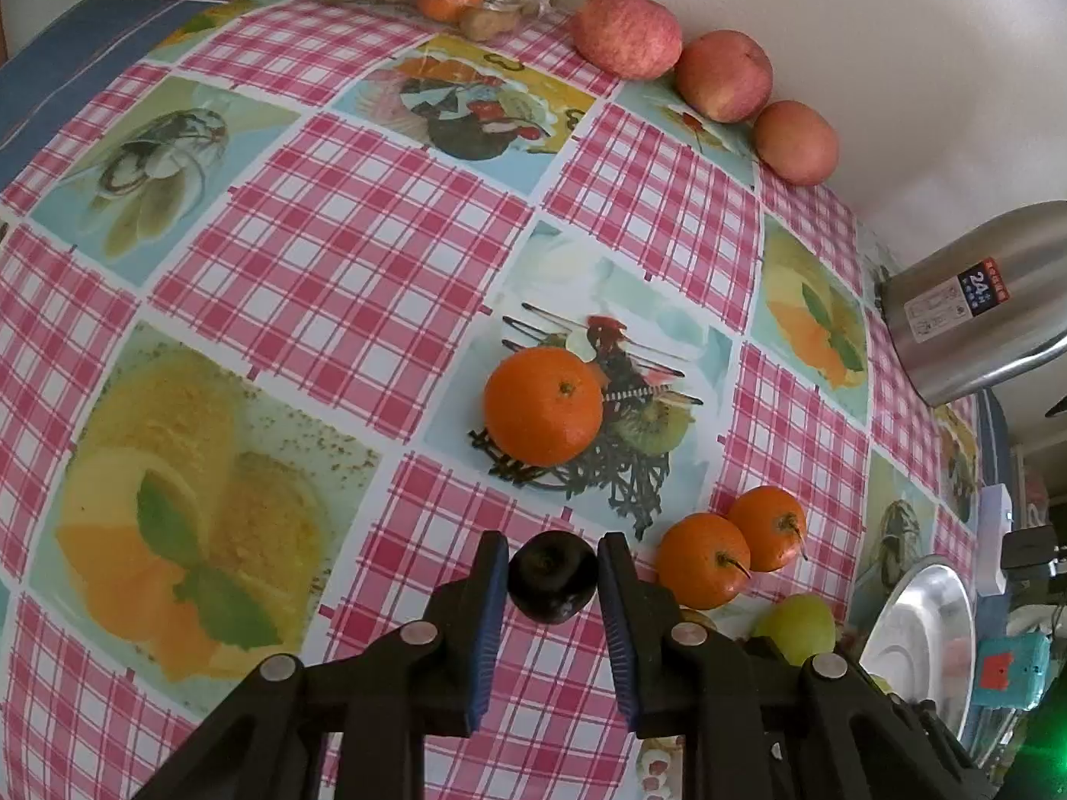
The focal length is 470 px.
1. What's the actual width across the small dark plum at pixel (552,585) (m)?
I'd say 0.026 metres.
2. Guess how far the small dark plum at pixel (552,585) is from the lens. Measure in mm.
Looks like 118 millimetres.
